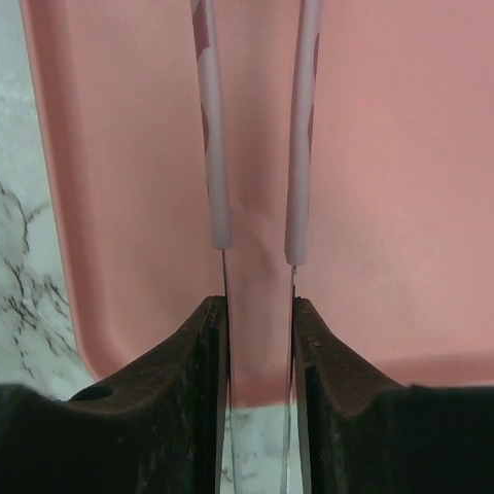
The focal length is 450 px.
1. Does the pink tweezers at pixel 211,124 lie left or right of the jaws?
Left.
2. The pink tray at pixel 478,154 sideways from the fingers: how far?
Right 0.081 m.
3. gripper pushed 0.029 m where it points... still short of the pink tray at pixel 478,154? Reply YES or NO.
YES.
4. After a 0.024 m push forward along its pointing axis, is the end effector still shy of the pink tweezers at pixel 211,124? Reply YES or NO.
YES.
